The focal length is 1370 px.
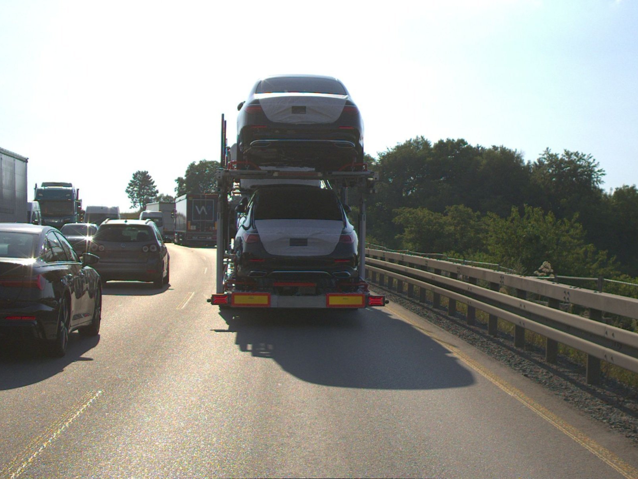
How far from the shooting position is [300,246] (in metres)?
19.3

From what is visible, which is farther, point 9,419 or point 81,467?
point 9,419

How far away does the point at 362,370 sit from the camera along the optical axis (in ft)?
46.6

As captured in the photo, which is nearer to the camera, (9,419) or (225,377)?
(9,419)

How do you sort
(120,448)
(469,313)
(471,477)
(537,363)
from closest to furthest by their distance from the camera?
(471,477)
(120,448)
(537,363)
(469,313)

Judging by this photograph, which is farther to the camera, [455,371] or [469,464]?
[455,371]

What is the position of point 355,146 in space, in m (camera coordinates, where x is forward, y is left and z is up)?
(19.37, -0.52, 1.31)

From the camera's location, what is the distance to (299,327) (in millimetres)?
19673

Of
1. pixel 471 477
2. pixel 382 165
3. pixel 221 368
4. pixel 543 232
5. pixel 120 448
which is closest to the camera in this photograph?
pixel 471 477

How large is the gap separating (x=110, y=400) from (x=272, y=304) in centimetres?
808

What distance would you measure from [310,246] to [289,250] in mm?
295

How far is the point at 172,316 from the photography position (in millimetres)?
21416

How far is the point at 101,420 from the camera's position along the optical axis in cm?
1037

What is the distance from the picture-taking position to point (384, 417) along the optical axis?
10.9m

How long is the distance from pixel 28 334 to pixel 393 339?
6139 mm

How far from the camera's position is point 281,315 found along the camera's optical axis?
2194cm

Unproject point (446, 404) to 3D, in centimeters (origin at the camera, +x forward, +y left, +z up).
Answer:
(1150, -107, -138)

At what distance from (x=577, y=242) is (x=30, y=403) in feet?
176

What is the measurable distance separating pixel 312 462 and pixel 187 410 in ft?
8.00

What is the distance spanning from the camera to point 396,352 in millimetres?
16282

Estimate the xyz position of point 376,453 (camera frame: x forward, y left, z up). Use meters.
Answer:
(9.03, -0.38, -1.40)

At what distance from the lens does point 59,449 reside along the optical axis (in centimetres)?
900

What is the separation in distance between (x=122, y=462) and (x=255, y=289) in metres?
11.5
